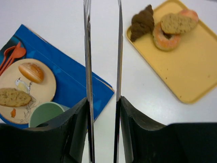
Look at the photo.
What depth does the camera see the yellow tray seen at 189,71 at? Roughly 391 mm.
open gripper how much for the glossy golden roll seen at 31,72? Roughly 47 mm.
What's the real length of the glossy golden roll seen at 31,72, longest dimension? Roughly 74 mm.
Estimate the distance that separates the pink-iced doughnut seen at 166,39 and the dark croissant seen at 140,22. Roughly 90 mm.
